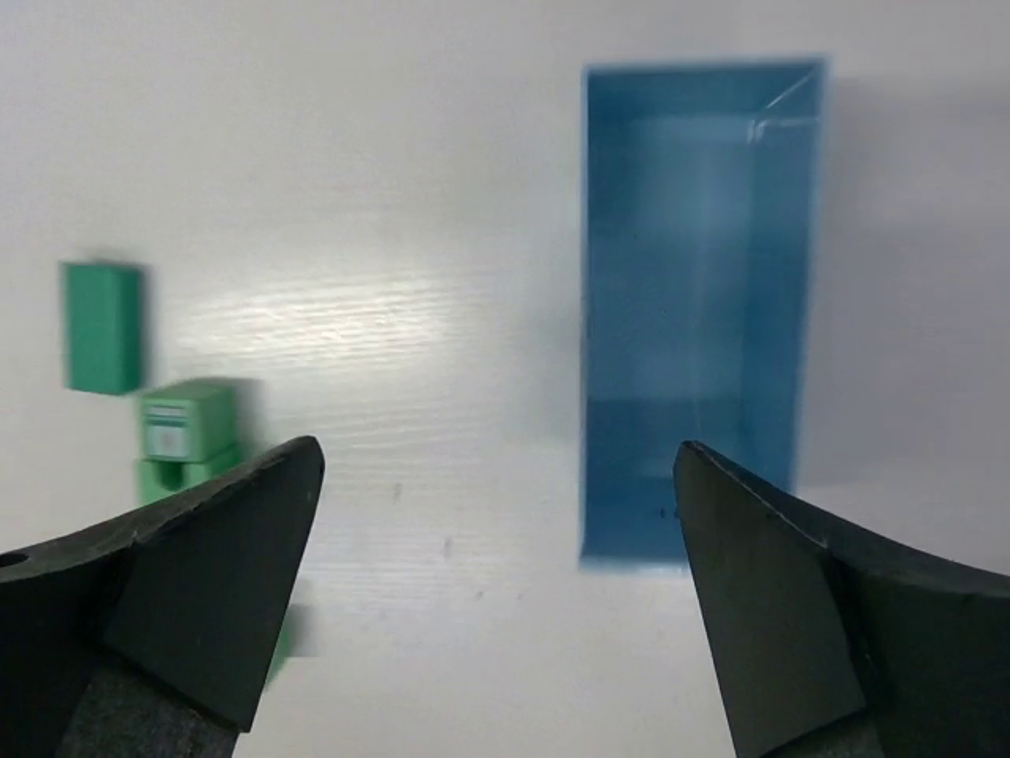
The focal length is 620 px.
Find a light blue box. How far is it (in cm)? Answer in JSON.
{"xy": [703, 150], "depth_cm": 26.4}
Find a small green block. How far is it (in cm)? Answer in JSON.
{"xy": [163, 480], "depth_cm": 28.4}
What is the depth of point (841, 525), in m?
0.093
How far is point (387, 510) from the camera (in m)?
0.307
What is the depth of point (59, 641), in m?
0.067
